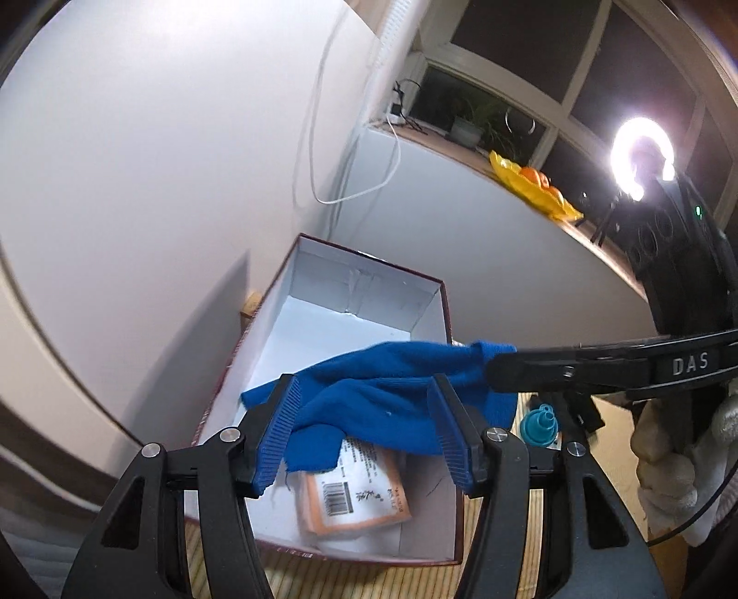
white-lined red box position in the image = (369, 261)
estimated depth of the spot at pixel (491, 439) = 7.1 cm
